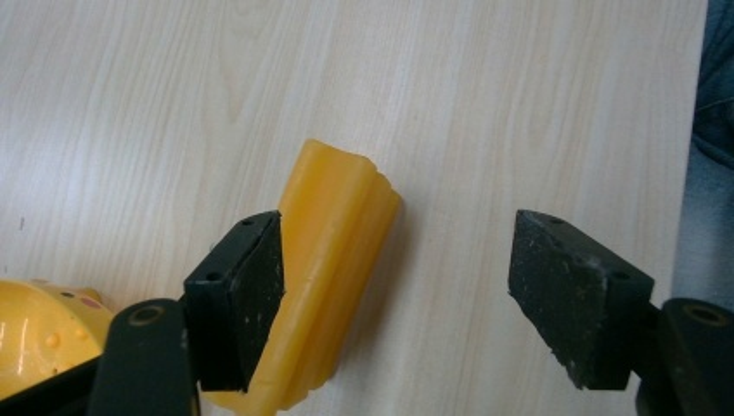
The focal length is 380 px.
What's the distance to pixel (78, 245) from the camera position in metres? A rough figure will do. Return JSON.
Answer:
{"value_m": 0.25}
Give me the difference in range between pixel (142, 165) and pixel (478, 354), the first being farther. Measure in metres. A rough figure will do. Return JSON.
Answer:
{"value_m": 0.07}
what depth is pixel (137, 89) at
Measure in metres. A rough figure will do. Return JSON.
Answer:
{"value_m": 0.26}
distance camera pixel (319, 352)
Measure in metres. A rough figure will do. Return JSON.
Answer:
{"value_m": 0.16}
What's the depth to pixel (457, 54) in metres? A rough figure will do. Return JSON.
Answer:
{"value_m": 0.21}
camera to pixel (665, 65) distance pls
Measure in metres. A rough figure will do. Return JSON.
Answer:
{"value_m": 0.18}
